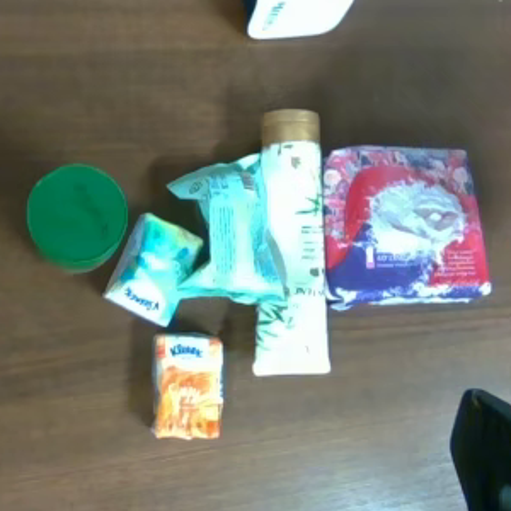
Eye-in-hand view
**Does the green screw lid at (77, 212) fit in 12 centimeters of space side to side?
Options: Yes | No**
Yes

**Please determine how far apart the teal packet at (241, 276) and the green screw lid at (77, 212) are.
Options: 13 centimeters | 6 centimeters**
13 centimeters

